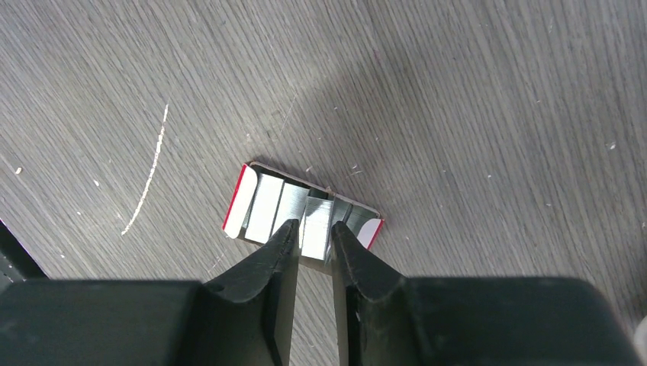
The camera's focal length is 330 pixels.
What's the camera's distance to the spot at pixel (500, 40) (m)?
roughly 0.14 m

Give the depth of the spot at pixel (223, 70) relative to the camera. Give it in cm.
roughly 15 cm

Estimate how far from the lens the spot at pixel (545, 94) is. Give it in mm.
roughly 141 mm

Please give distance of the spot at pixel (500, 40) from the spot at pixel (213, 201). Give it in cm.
roughly 15 cm

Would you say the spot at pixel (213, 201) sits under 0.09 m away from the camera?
no

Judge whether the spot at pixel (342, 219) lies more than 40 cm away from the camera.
no

